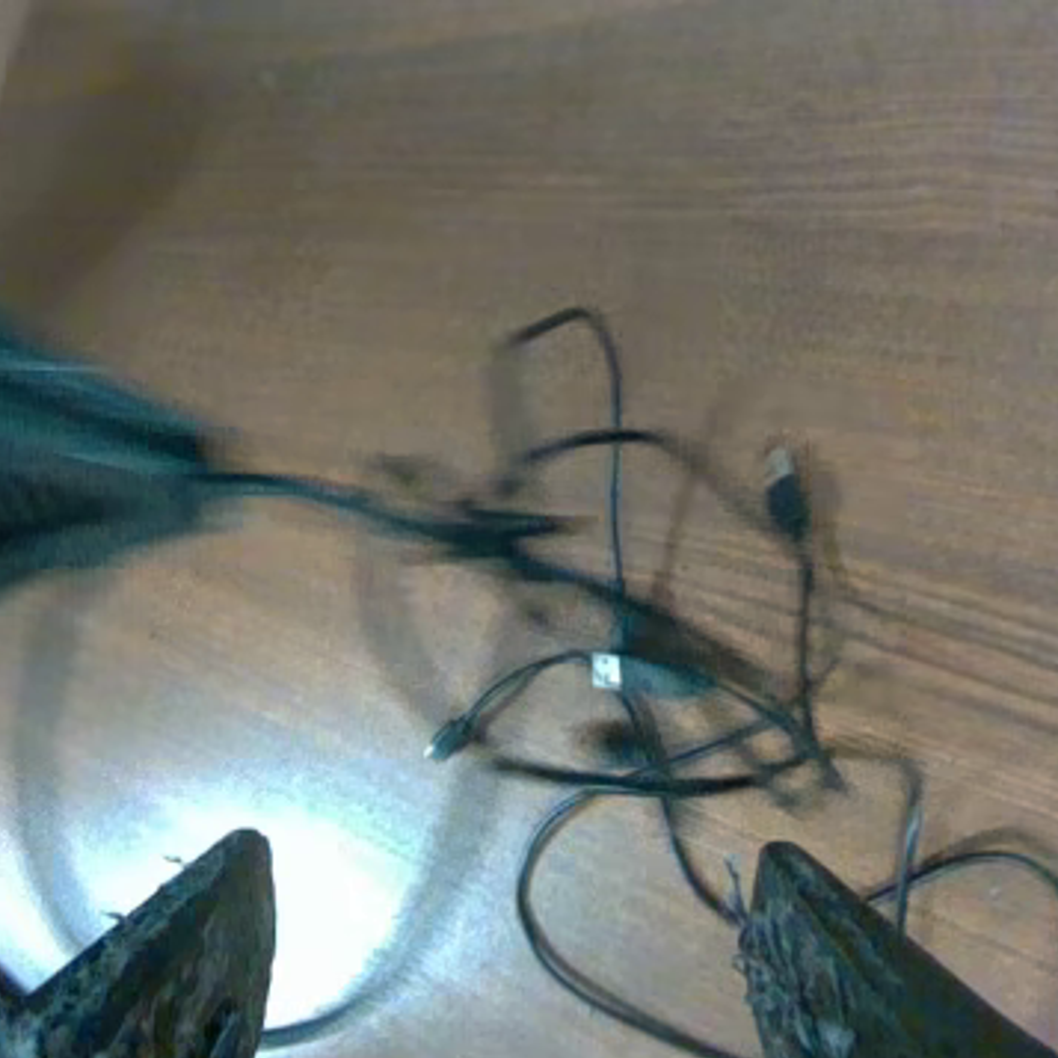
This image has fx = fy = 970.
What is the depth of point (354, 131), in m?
0.557
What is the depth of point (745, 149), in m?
0.407
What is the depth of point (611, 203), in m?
0.440
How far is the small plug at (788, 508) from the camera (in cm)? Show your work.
Physical span: about 4.0 cm
Edges: (773, 446), (798, 544)
Span in the image = sqrt((798 - 773)^2 + (544 - 446)^2) = 101 px
Depth = focal length * physical span / span in the image = 970 * 4.0 / 101 = 38.4 cm
